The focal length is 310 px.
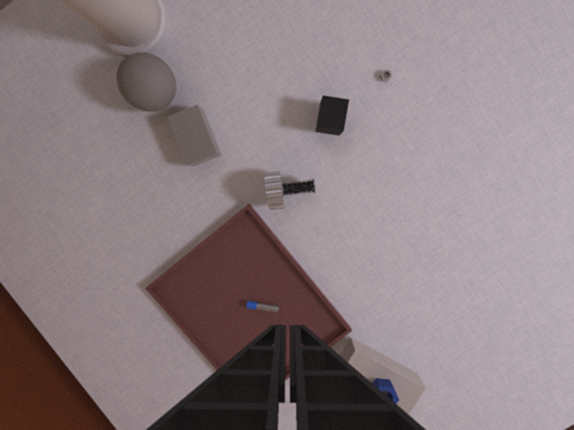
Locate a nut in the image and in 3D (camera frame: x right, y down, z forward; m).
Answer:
(387,387), at (0.128, 0.220, 0.400)

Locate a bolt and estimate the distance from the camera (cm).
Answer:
(280, 189), 38.1 cm

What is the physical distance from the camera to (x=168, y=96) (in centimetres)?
37.8

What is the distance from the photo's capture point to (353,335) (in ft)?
1.469

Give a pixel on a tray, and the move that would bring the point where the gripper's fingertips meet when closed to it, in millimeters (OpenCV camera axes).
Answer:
[236,279], offset (-71, 56, 344)

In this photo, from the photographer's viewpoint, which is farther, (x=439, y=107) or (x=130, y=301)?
(x=130, y=301)

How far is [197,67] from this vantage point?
412 millimetres

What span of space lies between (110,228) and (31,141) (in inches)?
6.16

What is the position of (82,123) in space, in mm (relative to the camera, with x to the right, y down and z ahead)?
(-275, -124, 423)

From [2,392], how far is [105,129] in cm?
40.9

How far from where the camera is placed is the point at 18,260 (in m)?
0.446

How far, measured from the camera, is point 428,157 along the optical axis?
418 millimetres

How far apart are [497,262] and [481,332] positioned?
10.4 centimetres

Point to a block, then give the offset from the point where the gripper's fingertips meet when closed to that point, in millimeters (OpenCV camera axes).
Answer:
[332,115], offset (54, -155, 281)

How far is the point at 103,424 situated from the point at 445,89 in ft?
2.517

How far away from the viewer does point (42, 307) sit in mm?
453

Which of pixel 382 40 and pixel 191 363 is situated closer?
pixel 382 40

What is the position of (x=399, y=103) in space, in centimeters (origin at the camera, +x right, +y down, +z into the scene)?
(14.8, -14.6, 41.2)

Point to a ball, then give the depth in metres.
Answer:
(146, 81), 0.354 metres

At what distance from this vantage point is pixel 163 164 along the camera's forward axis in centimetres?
42.7

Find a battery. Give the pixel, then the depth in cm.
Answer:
(262, 306), 43.2 cm

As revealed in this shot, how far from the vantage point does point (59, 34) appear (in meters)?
0.411

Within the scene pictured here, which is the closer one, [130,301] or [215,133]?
[215,133]
